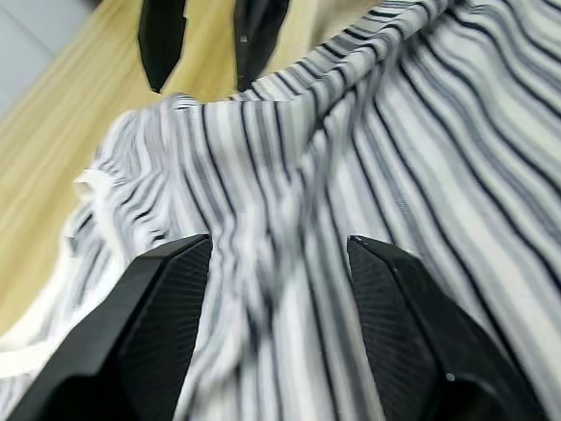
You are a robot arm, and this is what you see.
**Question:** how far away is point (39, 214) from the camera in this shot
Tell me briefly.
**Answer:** Looks like 13.8 inches.

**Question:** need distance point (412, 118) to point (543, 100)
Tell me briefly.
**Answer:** Roughly 2.3 inches in a straight line.

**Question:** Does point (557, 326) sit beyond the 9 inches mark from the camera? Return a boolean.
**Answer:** False

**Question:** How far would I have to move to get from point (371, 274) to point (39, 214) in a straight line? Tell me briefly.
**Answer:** Just about 16.3 inches.

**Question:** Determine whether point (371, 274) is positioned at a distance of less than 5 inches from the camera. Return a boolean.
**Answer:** True

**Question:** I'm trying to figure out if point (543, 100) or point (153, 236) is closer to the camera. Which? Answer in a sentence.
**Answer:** Pretty sure it's point (543, 100).

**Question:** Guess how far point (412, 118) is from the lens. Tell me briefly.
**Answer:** Close to 6.7 inches.

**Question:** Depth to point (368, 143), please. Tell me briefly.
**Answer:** Estimated at 6.7 inches.

